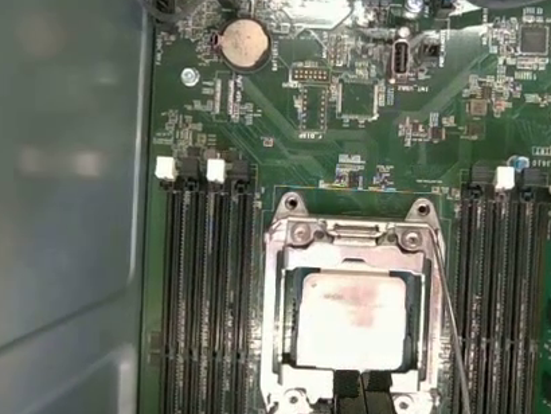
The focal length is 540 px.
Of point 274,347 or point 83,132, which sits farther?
point 274,347

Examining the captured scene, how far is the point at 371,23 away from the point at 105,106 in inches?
4.43

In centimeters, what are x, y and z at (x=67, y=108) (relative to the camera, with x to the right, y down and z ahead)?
(-6.5, -3.1, 17.4)

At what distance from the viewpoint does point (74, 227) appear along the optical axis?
184mm

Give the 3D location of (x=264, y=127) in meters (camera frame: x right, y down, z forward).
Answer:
(-0.004, -0.034, 0.229)

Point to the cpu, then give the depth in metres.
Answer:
(355, 319), 0.218 metres

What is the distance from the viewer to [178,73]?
23.3cm

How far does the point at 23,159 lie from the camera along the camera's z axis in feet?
0.500

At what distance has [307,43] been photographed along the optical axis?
0.739 feet

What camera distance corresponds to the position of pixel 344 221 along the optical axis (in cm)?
22.1

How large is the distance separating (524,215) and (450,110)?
0.054m

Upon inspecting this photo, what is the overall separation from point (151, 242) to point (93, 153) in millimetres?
56

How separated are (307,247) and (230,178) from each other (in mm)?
42

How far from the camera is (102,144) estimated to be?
200mm

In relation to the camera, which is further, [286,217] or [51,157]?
[286,217]

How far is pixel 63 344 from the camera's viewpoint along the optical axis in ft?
0.593

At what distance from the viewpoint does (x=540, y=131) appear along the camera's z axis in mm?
214

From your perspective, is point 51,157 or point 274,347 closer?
point 51,157
